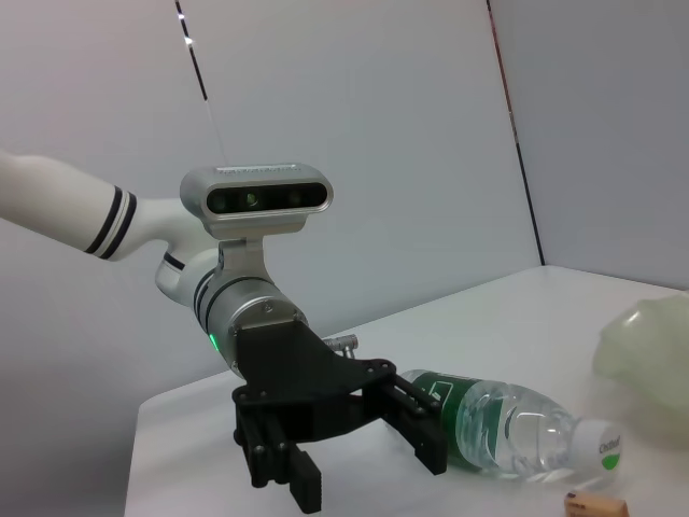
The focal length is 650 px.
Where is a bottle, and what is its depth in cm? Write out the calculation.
Position in the image: (503, 428)
Opposite edges: (502, 473), (515, 386)
Size in pixels = √((515 − 502)² + (473 − 386)²) = 88 px
Physical size ≈ 5.8 cm
Distance = focal length × physical size ÷ size in pixels = 650 × 5.8 ÷ 88 = 42.8 cm
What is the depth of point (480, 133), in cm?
91.6
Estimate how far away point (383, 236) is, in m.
0.908
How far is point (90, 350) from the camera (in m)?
0.832
